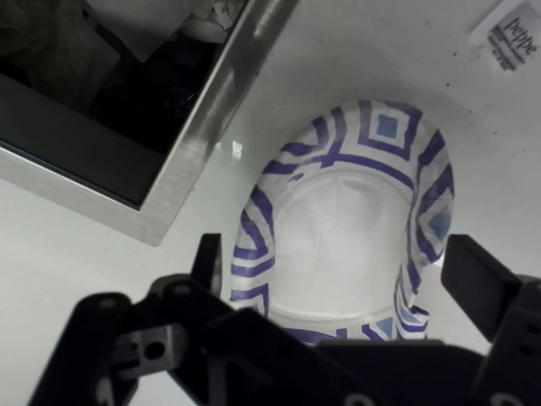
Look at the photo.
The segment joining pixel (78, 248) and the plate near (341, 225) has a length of 5.8 inches.
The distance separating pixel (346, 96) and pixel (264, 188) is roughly 2.4 inches.
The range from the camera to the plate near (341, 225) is 9.1 inches.
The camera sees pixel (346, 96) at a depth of 7.8 inches.
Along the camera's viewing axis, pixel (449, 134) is 8.3 inches out.
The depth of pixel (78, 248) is 9.0 inches.
